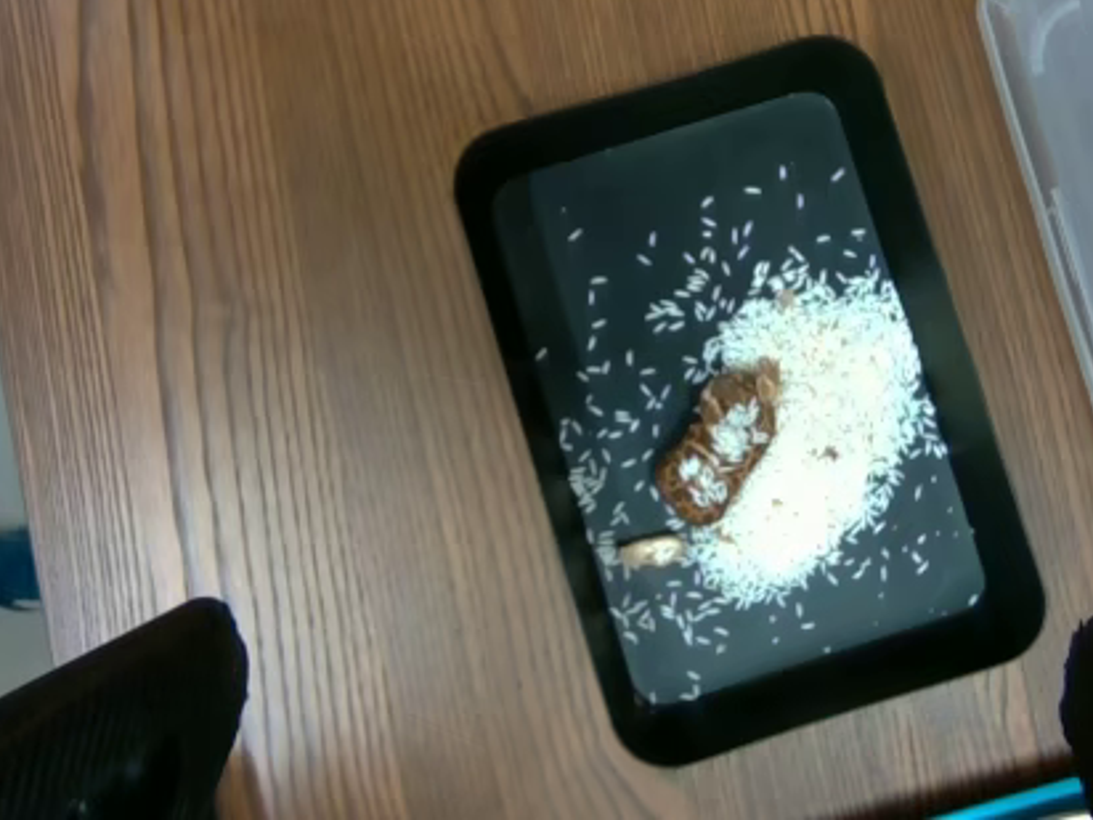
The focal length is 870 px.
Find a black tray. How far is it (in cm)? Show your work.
Position in the image: (765, 131)
Edge pixels: (653, 88), (842, 710)
Apparent span = √((842 − 653)² + (710 − 88)²) = 650 px
True span ≈ 28.7 cm
Depth = focal length × true span / apparent span = 870 × 28.7 / 650 = 38.4 cm
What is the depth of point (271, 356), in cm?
39.1
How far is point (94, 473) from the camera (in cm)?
38.7
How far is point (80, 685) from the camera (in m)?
0.071
